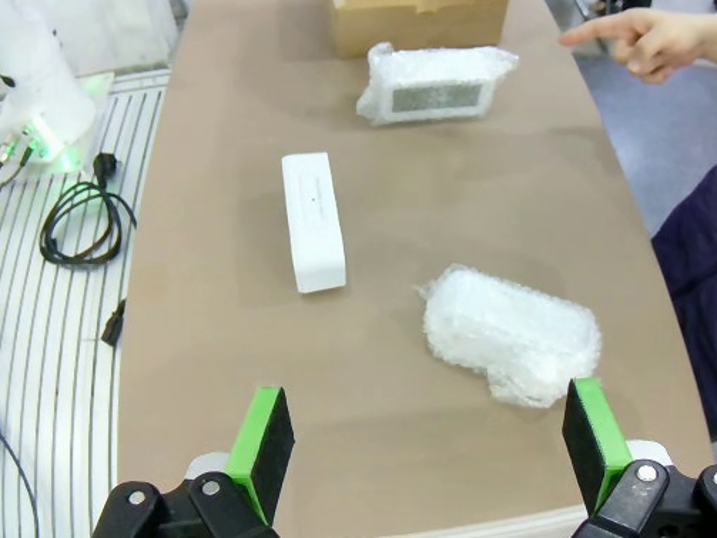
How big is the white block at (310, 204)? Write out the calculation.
Physical span: about 13.7 cm
Edges: (304, 154), (322, 289)
Span in the image = sqrt((322 - 304)^2 + (289 - 154)^2) = 136 px
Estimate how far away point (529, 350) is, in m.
0.421
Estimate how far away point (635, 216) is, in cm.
59.7
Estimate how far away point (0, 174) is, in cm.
69.0
